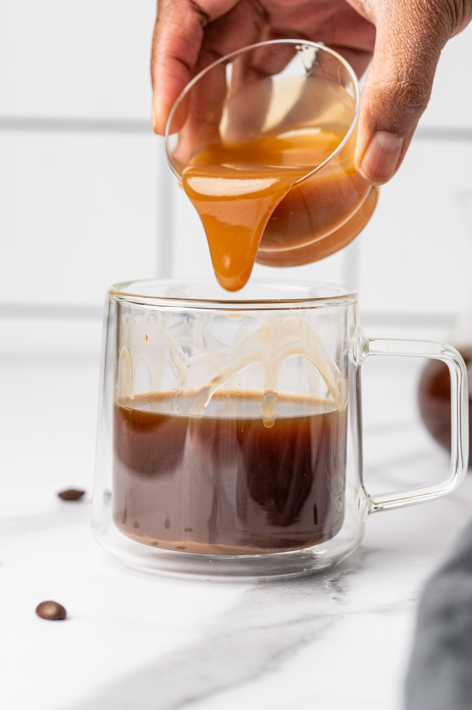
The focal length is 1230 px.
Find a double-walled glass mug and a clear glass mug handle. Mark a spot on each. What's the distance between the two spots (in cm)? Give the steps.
Double-walled glass mug: pixel (240, 428), depth ≈ 38.0 cm
Clear glass mug handle: pixel (455, 417), depth ≈ 40.5 cm
Offset in the image plane ≈ 7.1 cm
Depth offset = 40.5 − 38.0 = 2.5 cm
Total distance = √(offset in the image plane² + depth offset²) = √(7.1² + 2.5²) = 7.5 cm
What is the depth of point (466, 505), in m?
0.47
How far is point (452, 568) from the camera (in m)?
0.36
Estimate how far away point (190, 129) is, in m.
0.47
